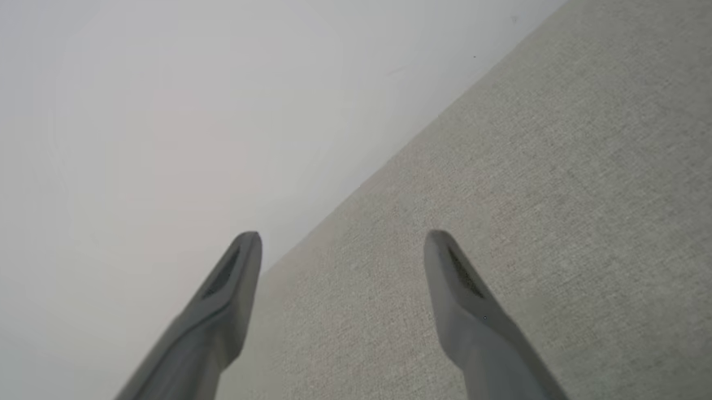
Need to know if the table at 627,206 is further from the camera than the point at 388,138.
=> no
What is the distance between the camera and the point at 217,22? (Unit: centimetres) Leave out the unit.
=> 49.0
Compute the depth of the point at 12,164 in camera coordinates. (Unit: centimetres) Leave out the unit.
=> 58.3
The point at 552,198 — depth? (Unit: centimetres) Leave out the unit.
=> 23.4
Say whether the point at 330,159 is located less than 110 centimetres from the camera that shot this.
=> yes
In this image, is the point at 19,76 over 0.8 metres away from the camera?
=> no
